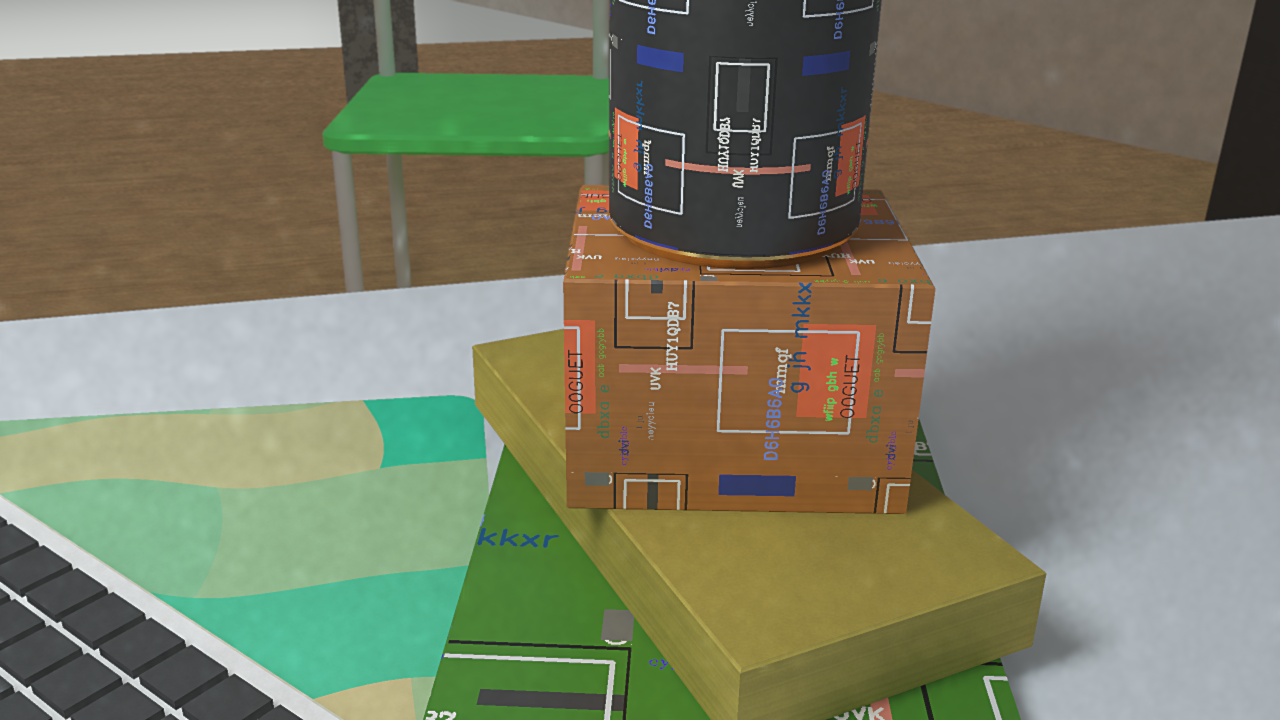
the box at pixel (743, 373) range from camera (cm)	33.2
the spot at (917, 44) distance from lens (cm)	386.5
lens-to-spot at (1111, 23) distance (cm)	340.3
the spot at (992, 516) depth from viewpoint (cm)	41.9
further back: the spot at (1266, 370) or the spot at (723, 554)	spot at (1266, 370)
farther item, the spot at (930, 181) vs the spot at (867, 667)	spot at (930, 181)
point-to-point distance the spot at (930, 181)–the box at pixel (743, 373) (cm)	293.1
